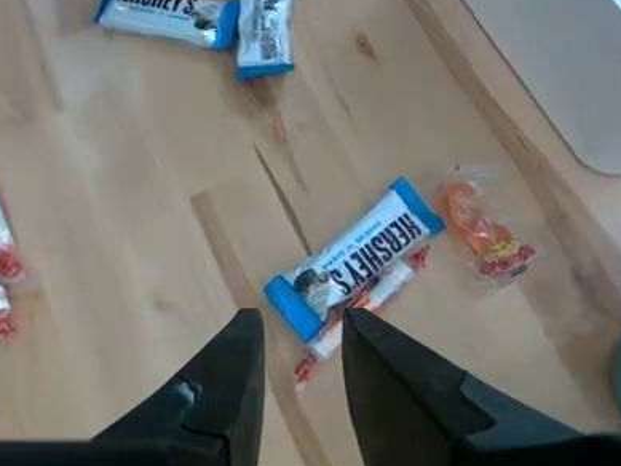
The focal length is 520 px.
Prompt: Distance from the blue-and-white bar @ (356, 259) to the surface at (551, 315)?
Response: approx. 3.9 in

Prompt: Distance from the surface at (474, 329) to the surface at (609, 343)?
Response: approx. 2.5 in

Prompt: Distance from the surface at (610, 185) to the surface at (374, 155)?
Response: approx. 4.8 in

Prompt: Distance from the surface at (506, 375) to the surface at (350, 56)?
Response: approx. 7.5 in

